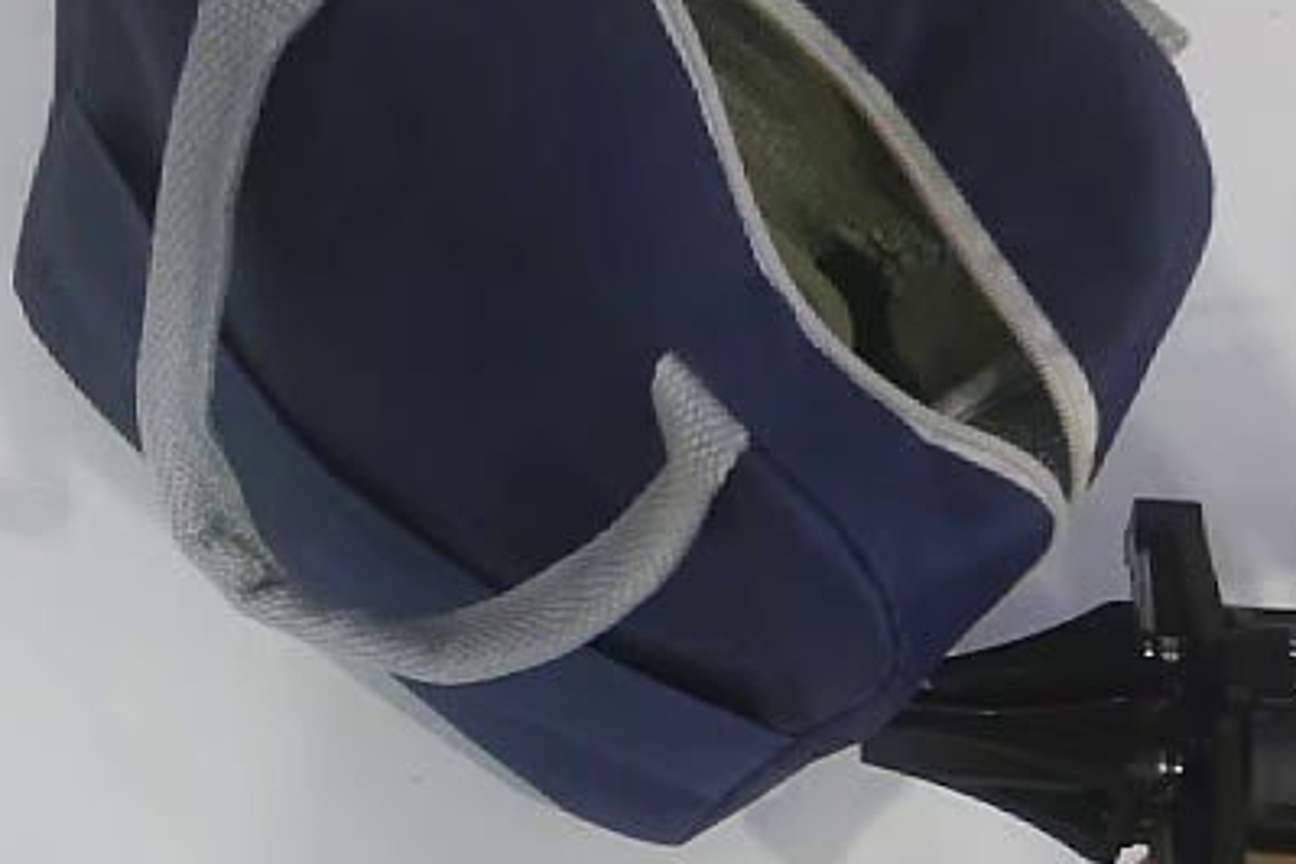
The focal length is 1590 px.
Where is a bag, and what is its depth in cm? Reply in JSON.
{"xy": [563, 277], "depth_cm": 27.9}
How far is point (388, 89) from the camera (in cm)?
27.4
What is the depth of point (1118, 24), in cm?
33.5
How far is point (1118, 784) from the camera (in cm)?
34.5
